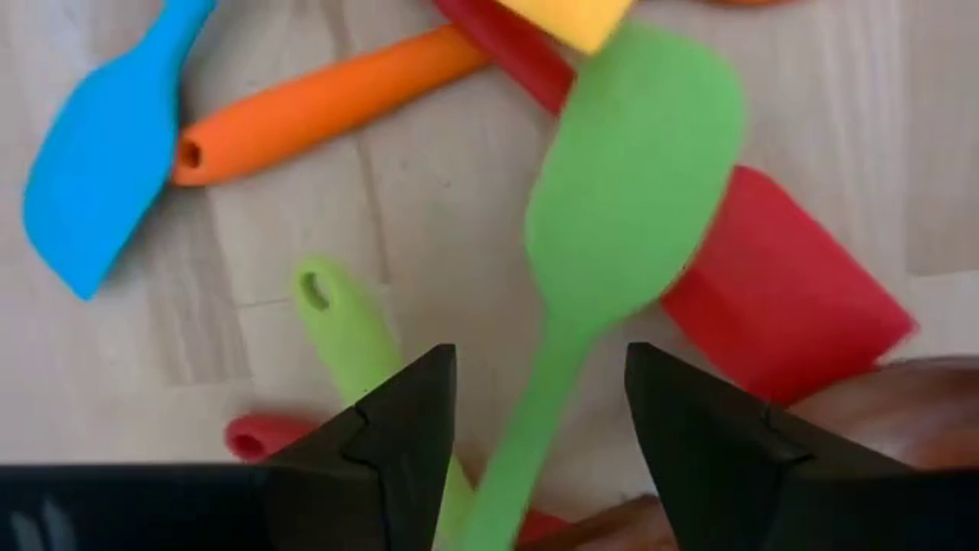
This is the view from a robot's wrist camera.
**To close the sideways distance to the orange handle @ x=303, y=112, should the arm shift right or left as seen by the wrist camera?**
Left.

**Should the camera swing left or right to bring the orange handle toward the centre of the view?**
Left.

